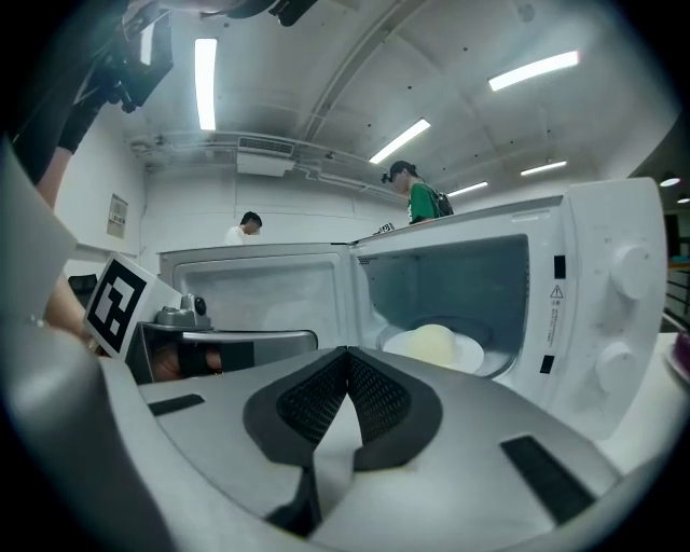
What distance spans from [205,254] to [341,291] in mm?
248

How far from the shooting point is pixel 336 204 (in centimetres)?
368.8

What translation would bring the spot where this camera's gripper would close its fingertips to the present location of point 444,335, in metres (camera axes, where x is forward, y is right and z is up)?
(0.104, 0.153, -0.048)

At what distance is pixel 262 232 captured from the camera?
9.241 feet

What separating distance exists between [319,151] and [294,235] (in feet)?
5.831

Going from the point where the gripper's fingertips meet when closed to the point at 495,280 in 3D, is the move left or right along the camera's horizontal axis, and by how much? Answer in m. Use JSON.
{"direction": "right", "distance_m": 0.358}

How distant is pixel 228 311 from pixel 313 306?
15.1cm

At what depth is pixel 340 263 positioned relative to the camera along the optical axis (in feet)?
1.048

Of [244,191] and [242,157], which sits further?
[244,191]

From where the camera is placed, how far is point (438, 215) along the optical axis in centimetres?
99.1

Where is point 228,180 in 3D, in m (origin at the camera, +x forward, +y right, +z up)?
(2.430, -2.254, 1.660)

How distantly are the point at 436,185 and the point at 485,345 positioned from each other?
6.008m

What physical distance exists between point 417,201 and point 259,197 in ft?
9.714

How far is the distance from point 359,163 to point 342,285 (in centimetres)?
386.8

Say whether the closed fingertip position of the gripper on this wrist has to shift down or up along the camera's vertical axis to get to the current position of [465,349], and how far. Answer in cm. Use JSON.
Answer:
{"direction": "down", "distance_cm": 7.7}

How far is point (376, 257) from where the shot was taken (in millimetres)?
365

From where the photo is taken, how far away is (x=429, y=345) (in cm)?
20.6

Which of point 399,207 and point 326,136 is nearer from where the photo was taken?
point 326,136

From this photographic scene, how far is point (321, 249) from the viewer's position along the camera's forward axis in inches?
11.87

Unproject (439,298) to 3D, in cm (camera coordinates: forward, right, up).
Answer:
(42.7, 26.5, -8.6)

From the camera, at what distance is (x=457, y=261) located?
38.1 cm

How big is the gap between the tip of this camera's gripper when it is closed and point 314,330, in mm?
212

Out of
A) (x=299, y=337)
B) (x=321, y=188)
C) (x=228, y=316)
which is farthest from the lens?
(x=321, y=188)

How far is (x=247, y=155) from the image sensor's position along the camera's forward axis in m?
2.052

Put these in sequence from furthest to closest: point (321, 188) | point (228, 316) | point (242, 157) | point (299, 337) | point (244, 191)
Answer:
point (321, 188) > point (244, 191) > point (242, 157) > point (228, 316) > point (299, 337)

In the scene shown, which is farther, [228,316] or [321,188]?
[321,188]

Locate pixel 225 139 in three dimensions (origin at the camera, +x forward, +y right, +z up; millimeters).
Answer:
(1798, -1935, 2053)
